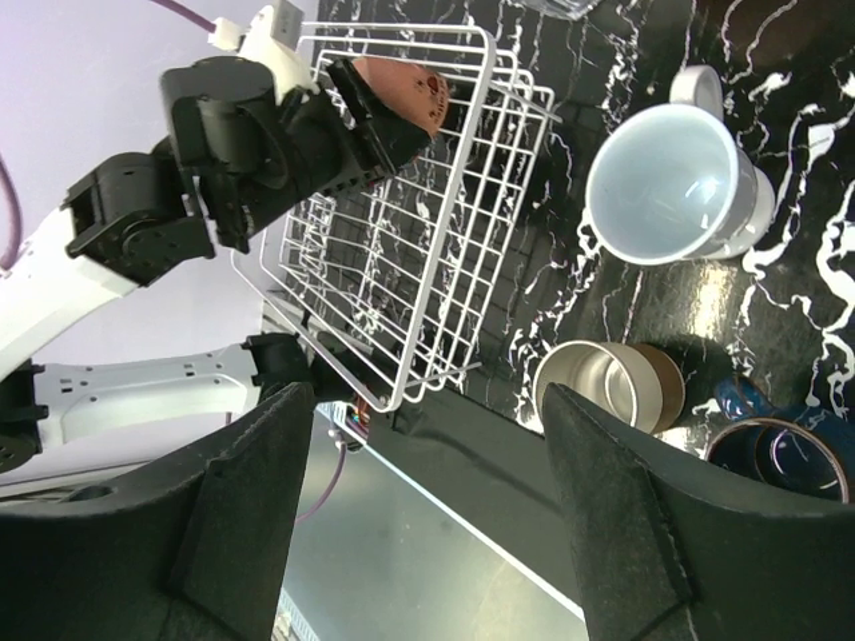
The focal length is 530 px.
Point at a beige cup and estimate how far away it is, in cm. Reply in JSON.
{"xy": [633, 381], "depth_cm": 31.4}
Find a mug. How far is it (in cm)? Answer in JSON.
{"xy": [675, 192], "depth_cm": 33.9}
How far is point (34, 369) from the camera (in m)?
0.460
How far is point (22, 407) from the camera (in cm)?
43.5
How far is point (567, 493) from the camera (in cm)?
12.3
